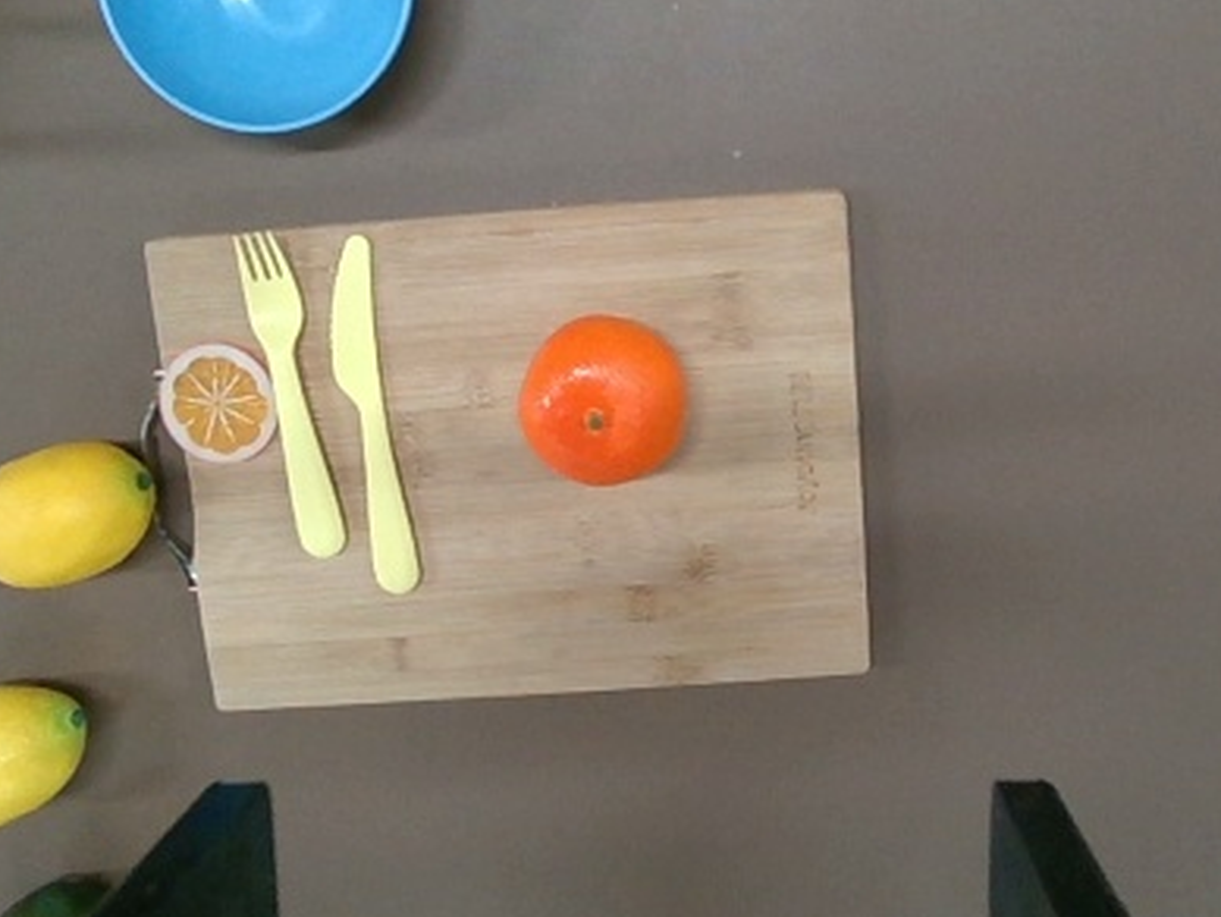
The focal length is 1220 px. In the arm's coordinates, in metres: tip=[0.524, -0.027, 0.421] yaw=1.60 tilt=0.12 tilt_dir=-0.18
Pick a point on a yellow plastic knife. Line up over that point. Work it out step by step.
Yellow plastic knife: at (359, 353)
Where the gripper would land: (711, 302)
Gap right in the image ≈ -0.167 m
Gap up in the image ≈ -0.020 m
Image right, in the arm's axes = (cos(yaw), sin(yaw)) = (cos(1.60), sin(1.60)) = (-0.029, 1.000)
Image up, in the arm's axes = (-sin(yaw), cos(yaw)) = (-1.000, -0.029)
Move = gap right × image right + gap up × image up = -0.167 × (-0.029, 1.000) + (-0.020) × (-1.000, -0.029) = (0.025, -0.166) m
New position = tip + move = (0.524, -0.027) + (0.025, -0.166) = (0.549, -0.193) m
Length of the move = √(0.025² + (-0.166)²) = 0.168 m
Lined up before the move (within 0.02 m)? 0.168 ≥ 0.02, so no
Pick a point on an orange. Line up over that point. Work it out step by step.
Orange: at (601, 390)
Where the gripper would land: (711, 302)
Gap right in the image ≈ -0.047 m
Gap up in the image ≈ -0.029 m
Image right, in the arm's axes = (cos(yaw), sin(yaw)) = (cos(1.60), sin(1.60)) = (-0.029, 1.000)
Image up, in the arm's axes = (-sin(yaw), cos(yaw)) = (-1.000, -0.029)
Move = gap right × image right + gap up × image up = -0.047 × (-0.029, 1.000) + (-0.029) × (-1.000, -0.029) = (0.030, -0.046) m
New position = tip + move = (0.524, -0.027) + (0.030, -0.046) = (0.554, -0.073) m
Length of the move = √(0.030² + (-0.046)²) = 0.055 m
Lined up before the move (within 0.02 m)? 0.055 ≥ 0.02, so no
